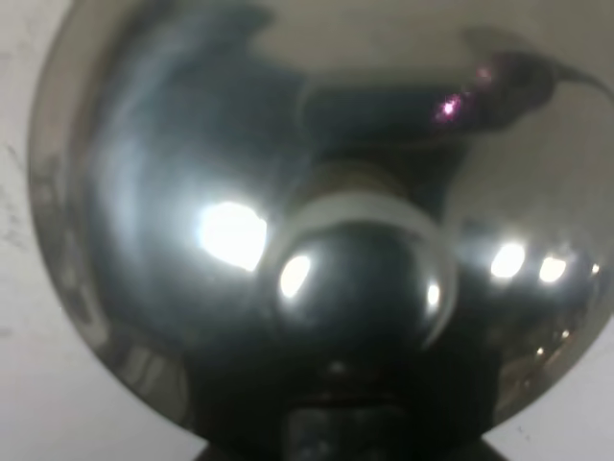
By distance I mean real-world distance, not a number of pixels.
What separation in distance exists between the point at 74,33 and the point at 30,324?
0.09 m

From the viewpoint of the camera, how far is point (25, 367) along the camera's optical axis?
0.619ft

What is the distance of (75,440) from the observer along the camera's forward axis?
0.645 feet

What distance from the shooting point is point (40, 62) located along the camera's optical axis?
6.27 inches

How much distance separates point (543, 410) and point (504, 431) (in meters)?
0.01

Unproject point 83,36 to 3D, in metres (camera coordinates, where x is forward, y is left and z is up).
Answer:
(0.155, 0.059, 0.053)

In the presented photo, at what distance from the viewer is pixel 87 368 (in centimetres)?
18.8

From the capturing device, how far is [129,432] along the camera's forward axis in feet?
0.64

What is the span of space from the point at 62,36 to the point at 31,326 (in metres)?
0.09

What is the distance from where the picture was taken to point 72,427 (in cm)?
19.5

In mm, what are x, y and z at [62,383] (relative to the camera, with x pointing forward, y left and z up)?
(190, 79, -49)

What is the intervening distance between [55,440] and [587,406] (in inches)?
6.93

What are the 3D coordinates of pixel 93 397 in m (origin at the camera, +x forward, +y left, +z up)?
(0.191, 0.069, -0.053)

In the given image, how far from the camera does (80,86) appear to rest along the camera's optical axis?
0.513ft

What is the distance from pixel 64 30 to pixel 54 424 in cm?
12.6

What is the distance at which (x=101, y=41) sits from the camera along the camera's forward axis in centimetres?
15.4

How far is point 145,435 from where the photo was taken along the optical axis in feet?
0.64
